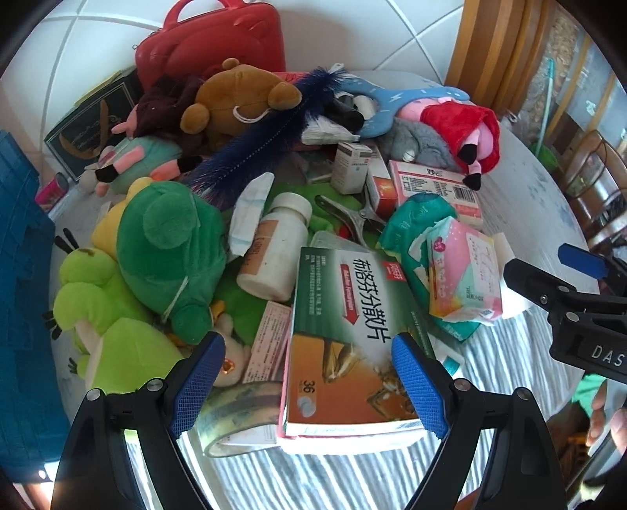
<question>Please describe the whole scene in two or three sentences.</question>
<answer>A rounded table against a white tiled wall is crowded with colourful plush toys, product boxes, a white bottle, a roll of tape and a red case. Black gripper parts with blue pads reach in from the bottom and right edges. A blue basket-like object stands on the left, and wooden furniture is visible in the background on the right.</answer>
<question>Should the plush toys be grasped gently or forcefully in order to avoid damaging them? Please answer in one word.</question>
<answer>Gently</answer>
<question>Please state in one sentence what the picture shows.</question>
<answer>The picture shows a cluttered table covered with plush toys, boxes, a bottle and other small items, with black gripper jaws in the foreground.</answer>
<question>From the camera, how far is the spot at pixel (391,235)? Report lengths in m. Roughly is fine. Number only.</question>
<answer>0.22</answer>
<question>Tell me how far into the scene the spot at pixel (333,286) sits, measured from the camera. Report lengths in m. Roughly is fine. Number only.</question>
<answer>0.16</answer>
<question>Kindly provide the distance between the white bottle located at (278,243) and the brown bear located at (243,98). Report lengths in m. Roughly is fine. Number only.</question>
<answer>0.18</answer>
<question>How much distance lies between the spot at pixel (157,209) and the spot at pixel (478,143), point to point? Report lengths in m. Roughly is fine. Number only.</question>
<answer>0.36</answer>
